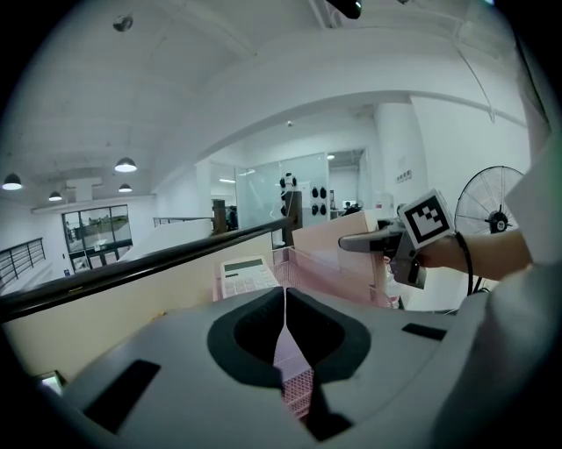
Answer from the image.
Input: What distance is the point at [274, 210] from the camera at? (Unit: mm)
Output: Roughly 3792 mm from the viewpoint.
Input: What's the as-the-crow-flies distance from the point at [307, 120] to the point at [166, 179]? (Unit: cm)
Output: It's about 437.4 cm.
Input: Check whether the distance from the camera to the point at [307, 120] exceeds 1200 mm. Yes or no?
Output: Yes.
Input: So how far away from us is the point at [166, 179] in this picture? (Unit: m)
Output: 3.167 m.
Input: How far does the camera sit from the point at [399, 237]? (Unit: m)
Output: 0.167 m from the camera.
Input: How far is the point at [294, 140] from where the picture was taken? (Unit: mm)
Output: Maybe 3133 mm.
